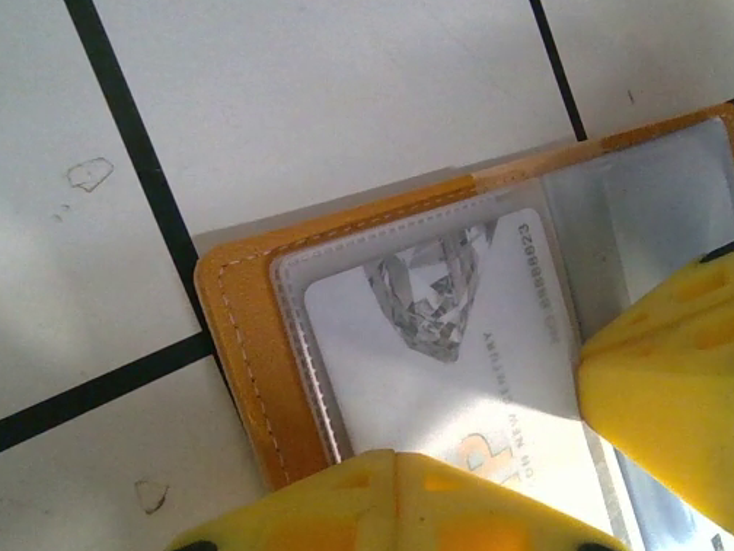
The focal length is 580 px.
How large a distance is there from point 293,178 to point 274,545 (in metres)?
0.059

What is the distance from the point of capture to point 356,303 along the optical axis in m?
0.097

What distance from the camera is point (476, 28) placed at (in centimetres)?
12.6

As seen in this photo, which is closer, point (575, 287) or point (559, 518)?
point (559, 518)

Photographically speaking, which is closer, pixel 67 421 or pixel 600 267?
pixel 67 421

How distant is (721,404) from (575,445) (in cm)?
3.7

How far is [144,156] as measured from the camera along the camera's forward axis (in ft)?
0.294

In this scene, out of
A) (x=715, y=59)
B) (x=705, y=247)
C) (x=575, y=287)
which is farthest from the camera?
(x=715, y=59)

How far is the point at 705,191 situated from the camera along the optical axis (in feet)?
0.502

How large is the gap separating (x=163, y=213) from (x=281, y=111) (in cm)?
2.8

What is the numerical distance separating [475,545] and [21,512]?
0.198 ft

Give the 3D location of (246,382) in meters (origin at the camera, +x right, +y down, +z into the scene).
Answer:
(-0.019, 0.017, 0.090)

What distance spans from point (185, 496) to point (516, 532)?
0.162 feet

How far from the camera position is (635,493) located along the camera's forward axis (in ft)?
0.424

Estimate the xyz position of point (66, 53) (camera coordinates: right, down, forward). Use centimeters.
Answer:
(-4.5, -3.3, 8.5)

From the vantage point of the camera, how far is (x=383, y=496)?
75 millimetres

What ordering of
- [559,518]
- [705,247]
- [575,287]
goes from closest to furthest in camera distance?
1. [559,518]
2. [575,287]
3. [705,247]

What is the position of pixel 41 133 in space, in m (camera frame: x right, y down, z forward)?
(-0.047, -0.020, 0.083)

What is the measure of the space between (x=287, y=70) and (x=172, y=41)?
2.0 centimetres

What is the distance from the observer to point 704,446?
0.307 ft

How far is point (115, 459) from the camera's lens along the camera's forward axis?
8.4 cm

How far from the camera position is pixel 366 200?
108 mm

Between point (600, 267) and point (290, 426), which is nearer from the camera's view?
point (290, 426)
